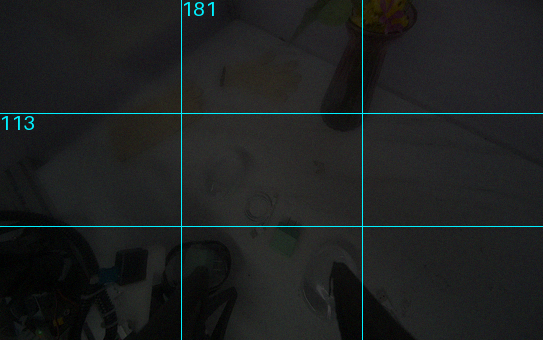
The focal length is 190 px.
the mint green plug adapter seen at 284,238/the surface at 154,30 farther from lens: The surface at 154,30.
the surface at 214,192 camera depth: 0.40 m.
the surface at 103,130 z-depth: 0.50 m.
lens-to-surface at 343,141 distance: 0.44 m.
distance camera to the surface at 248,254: 0.35 m.
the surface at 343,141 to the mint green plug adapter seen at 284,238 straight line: 0.25 m.
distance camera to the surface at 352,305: 0.07 m.
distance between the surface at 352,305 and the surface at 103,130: 0.64 m.
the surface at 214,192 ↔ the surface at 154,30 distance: 0.36 m.
